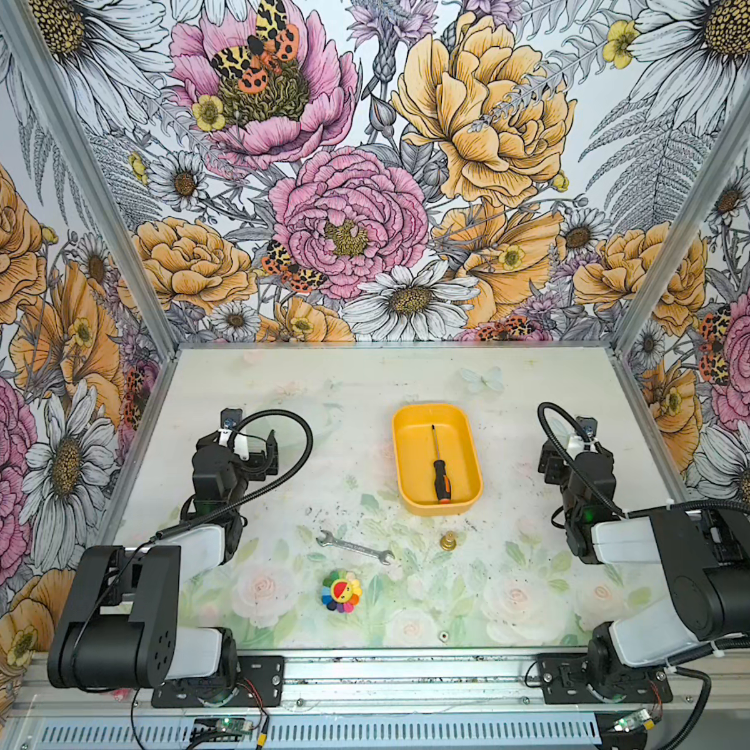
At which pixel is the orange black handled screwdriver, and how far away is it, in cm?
(443, 488), 94.5 cm
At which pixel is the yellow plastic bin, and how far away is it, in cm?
(457, 439), 105.6 cm
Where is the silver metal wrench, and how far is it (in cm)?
(329, 540), 90.4 cm
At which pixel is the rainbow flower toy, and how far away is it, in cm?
(340, 587), 83.4 cm
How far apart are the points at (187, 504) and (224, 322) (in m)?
0.627
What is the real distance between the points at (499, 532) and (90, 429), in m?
0.830
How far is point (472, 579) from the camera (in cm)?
86.2
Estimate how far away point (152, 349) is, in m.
1.216
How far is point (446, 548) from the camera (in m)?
0.889
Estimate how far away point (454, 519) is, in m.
0.937
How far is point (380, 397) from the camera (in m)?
1.136
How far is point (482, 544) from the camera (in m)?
0.910
